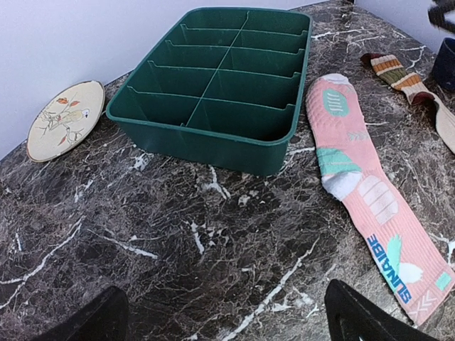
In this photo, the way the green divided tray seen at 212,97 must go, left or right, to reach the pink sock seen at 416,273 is right.
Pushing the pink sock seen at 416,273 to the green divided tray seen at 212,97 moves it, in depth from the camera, farther
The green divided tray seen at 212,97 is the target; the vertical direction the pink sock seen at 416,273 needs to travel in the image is up.
